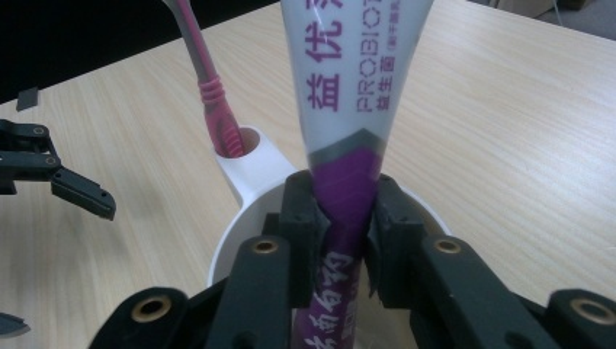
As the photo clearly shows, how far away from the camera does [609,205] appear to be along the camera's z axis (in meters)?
0.20

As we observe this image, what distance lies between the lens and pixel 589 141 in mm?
241

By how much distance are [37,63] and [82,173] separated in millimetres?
255

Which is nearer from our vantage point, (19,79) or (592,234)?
(592,234)

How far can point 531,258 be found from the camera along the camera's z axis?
187mm

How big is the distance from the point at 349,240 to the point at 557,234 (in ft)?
0.60

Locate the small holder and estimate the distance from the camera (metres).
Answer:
[250,154], 0.128 metres

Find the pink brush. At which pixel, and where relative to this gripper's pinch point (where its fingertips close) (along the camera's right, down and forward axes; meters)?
[212, 95], offset (-0.043, -0.035, 0.003)

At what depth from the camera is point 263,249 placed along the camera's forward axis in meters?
0.07

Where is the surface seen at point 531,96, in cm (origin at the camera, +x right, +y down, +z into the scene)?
(20.2, -7.0, 28.3)

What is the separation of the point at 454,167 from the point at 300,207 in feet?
0.64

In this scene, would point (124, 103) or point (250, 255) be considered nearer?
point (250, 255)

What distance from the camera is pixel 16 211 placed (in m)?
0.26

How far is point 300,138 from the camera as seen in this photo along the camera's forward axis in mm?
277

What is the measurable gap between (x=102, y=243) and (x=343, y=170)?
0.22 metres

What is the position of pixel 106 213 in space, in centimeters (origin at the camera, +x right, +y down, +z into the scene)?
(-13.4, 2.6, 21.0)

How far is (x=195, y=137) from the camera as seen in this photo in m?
0.29

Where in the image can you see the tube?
(349,95)

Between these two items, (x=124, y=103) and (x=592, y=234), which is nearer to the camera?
(x=592, y=234)

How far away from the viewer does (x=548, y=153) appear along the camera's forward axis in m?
0.24
